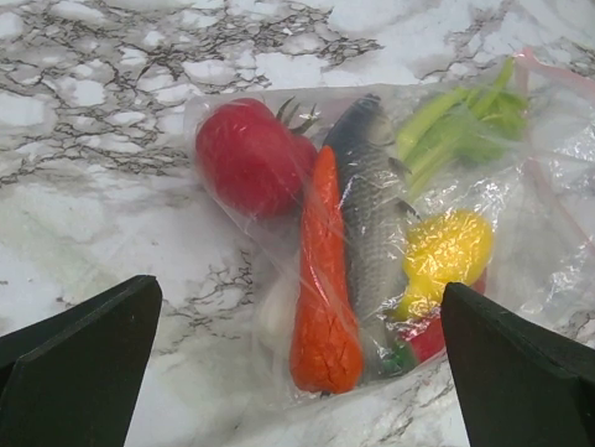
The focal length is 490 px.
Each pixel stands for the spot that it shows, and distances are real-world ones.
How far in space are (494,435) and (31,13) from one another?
0.393m

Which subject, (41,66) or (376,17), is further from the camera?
(376,17)

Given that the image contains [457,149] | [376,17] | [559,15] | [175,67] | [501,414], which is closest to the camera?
[501,414]

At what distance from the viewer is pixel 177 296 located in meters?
0.321

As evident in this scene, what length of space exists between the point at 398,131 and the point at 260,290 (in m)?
0.167

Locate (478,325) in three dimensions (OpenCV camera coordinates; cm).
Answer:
(4.3, 2.4, 11.4)

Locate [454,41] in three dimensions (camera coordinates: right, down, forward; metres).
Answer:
(0.157, -0.181, 0.480)

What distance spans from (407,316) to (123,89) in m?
0.255

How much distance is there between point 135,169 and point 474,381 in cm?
28.3

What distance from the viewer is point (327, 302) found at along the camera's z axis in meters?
0.268

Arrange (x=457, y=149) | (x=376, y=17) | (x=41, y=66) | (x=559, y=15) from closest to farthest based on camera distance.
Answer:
(x=41, y=66)
(x=457, y=149)
(x=376, y=17)
(x=559, y=15)

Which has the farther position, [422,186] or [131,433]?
[422,186]

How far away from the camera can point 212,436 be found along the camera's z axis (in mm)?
300

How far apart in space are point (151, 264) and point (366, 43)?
10.86 inches

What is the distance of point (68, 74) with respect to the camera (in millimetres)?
346

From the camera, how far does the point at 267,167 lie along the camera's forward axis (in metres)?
0.275

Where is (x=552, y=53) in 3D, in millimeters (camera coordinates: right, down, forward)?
(281, -186, 522)

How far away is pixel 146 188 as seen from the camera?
1.107 feet

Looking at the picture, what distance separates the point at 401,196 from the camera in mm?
310

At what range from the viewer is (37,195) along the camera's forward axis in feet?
1.033

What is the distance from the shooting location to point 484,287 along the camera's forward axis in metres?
0.373

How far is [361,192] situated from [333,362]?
0.107m

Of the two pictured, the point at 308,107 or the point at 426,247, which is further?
the point at 308,107
